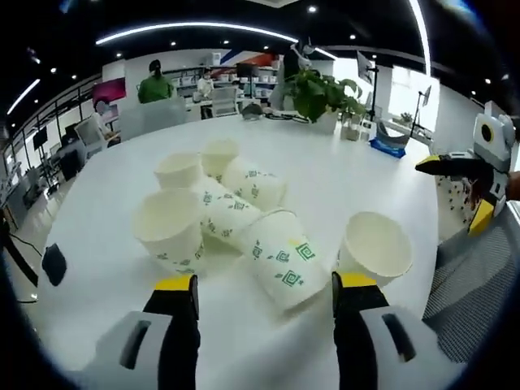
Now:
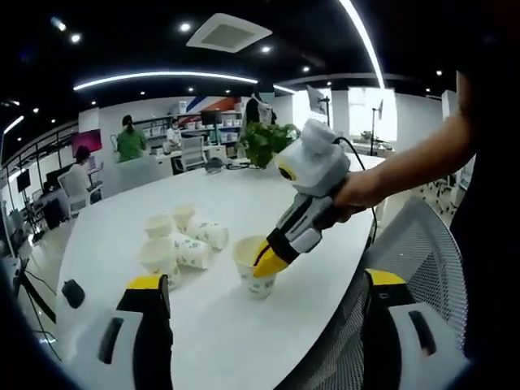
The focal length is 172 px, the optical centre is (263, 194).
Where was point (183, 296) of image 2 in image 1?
[208, 295]
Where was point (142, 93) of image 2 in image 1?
[173, 43]
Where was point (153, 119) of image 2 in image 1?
[183, 69]
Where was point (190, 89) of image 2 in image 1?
[226, 42]
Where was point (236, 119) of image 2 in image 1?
[273, 75]
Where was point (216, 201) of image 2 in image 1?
[259, 148]
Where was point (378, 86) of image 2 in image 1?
[424, 72]
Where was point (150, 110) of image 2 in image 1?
[181, 60]
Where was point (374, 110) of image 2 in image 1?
[420, 93]
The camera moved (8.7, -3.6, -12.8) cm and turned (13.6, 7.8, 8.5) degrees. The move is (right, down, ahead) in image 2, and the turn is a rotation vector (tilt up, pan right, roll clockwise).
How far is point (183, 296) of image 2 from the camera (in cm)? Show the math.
In image 1: (208, 295)
Lens distortion: too large to triangulate
Depth ≈ 24.4 cm
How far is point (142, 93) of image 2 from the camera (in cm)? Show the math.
In image 1: (173, 43)
Lens distortion: too large to triangulate
Depth ≈ 344.1 cm
